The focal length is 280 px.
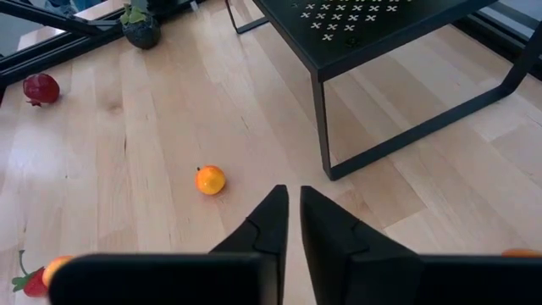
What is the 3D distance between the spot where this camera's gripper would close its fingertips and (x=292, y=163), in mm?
203

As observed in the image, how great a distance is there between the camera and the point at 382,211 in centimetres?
26.3

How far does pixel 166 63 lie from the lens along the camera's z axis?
463mm

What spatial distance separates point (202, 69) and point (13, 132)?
0.331 meters

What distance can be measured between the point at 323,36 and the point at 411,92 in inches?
7.91

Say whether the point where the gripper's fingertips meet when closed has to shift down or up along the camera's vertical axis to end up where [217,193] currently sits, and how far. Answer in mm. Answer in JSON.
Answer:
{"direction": "down", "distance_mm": 29}

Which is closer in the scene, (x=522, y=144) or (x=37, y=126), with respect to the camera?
(x=522, y=144)

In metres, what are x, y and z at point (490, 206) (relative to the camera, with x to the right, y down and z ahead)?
(0.199, 0.049, 0.245)

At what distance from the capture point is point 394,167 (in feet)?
0.931

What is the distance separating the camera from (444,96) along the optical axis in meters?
0.317

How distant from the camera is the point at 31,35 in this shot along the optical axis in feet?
2.033

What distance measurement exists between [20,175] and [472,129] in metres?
0.585

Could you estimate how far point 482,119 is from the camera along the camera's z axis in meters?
0.291

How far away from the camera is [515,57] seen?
1.039 feet

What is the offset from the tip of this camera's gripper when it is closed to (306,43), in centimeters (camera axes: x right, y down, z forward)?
(1.4, -9.0, 7.2)

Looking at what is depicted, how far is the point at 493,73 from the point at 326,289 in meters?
0.370

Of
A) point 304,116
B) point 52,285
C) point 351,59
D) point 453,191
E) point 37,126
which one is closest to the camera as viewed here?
point 52,285

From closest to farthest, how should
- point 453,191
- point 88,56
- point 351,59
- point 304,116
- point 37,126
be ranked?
point 351,59 < point 453,191 < point 304,116 < point 37,126 < point 88,56

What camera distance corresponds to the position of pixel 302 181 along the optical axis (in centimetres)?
29.7

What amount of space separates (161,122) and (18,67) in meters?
0.380

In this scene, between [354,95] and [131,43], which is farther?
[131,43]

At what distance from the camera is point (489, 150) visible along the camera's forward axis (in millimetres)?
273

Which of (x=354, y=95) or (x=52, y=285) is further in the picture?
(x=354, y=95)

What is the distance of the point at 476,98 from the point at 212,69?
35.1 cm

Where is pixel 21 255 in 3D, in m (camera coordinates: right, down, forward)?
(-0.290, 0.122, 0.320)

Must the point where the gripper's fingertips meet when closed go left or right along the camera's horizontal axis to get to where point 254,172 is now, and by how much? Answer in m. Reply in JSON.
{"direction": "left", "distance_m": 0.028}

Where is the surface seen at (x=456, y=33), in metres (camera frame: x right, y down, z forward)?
(0.250, -0.158, 0.364)
